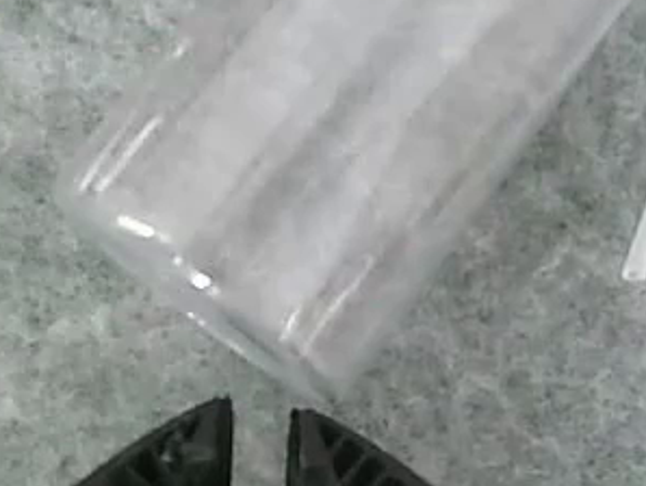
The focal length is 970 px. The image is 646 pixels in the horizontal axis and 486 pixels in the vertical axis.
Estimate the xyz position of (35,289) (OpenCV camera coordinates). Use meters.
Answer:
(-0.039, 0.006, 0.132)

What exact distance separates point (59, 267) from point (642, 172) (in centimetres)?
8.6

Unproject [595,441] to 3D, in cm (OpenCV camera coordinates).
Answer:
(4.0, 2.9, 14.1)

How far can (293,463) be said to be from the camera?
0.123 metres

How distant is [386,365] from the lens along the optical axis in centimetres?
13.8

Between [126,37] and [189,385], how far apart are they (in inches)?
1.92

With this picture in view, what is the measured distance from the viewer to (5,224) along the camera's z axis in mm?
133

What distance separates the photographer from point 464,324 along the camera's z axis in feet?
0.460

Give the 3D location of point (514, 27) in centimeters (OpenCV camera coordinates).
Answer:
(2.8, -3.2, 14.5)

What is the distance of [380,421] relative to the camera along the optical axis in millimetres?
137

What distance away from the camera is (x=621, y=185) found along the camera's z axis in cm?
14.6

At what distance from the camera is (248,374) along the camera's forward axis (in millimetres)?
135

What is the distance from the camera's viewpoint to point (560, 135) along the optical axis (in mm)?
145

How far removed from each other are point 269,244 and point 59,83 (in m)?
0.036

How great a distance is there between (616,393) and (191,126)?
2.86 inches

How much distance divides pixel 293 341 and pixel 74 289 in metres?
0.031

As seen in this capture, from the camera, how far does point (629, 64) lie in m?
0.147
